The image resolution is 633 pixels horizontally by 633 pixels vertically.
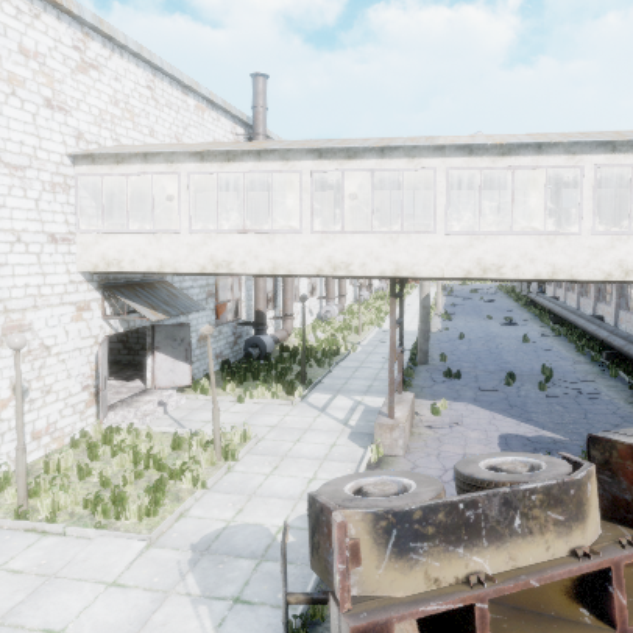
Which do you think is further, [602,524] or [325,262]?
[325,262]

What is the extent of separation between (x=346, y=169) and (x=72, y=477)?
9.32m

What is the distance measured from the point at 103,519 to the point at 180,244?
20.9 ft

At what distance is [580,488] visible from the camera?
186 inches

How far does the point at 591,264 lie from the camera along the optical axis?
10.4 m

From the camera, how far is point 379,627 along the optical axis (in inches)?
155

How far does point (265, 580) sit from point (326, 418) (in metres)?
7.52

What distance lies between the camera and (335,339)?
27.1m

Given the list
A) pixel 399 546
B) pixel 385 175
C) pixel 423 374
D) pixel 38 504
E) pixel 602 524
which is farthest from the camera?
pixel 423 374

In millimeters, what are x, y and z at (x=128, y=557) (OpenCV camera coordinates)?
(-2989, 3888, 8809)

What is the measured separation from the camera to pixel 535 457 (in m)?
5.67

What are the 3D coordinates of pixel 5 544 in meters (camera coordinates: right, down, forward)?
(-5.24, 3.86, 9.46)

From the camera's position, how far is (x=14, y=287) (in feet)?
39.8

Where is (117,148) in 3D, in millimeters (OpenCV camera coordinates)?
(-5265, -4568, 13816)

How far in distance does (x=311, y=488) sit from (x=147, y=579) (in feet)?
12.2

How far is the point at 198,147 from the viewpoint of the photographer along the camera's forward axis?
13.0 metres

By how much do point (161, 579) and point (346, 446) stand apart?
5.94 metres

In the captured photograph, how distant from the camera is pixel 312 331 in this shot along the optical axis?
2944 cm

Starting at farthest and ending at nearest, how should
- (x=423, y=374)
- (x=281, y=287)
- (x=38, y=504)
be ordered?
(x=281, y=287) > (x=423, y=374) > (x=38, y=504)

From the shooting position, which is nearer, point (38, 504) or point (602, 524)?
point (602, 524)

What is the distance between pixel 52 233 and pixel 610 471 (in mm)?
12993

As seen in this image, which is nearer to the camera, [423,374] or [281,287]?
[423,374]

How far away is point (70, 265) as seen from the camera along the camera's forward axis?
45.0ft
